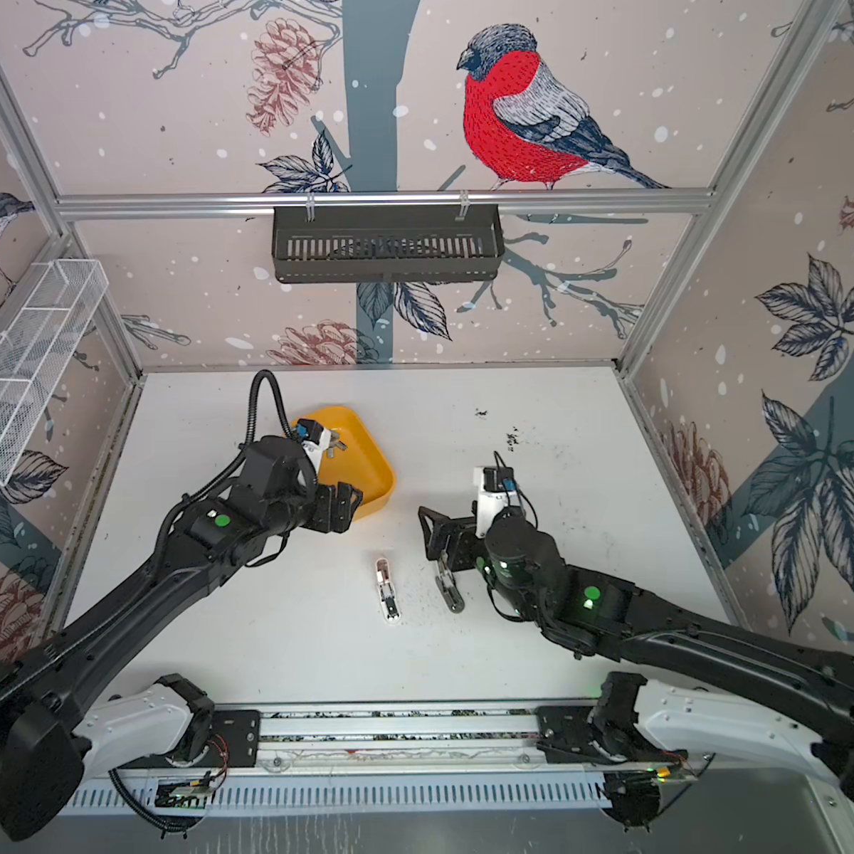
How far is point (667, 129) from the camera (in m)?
0.874
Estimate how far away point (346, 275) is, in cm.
92.5
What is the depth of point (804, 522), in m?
0.762
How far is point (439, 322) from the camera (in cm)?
120.0
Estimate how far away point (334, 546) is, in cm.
95.7
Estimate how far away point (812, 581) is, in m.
0.756
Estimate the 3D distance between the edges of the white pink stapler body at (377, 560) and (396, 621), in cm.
10.3
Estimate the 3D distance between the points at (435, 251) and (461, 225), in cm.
13.3
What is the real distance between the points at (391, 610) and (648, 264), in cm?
86.5
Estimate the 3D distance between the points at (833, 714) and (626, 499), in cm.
59.2
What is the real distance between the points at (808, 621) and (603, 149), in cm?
81.9
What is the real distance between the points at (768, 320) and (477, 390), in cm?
53.9
